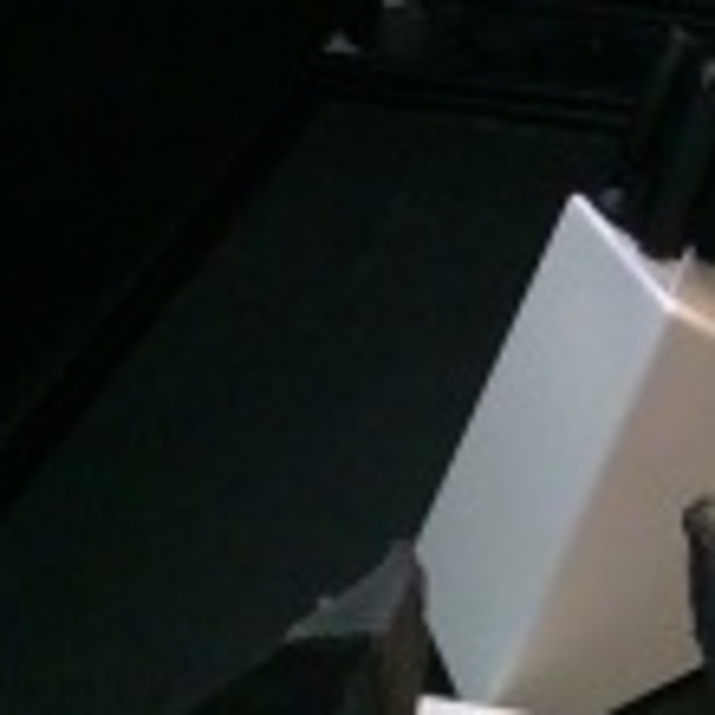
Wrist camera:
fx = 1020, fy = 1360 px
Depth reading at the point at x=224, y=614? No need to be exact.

approximately 43 centimeters

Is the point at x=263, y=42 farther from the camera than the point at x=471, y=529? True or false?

true

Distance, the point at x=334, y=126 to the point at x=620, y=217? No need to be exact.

approximately 41 centimeters

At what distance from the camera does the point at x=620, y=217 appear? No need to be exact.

approximately 34 centimeters

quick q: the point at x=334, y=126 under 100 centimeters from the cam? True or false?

true

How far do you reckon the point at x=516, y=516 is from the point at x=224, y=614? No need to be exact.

approximately 14 centimeters

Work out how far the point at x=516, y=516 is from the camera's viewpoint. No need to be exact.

approximately 35 centimeters

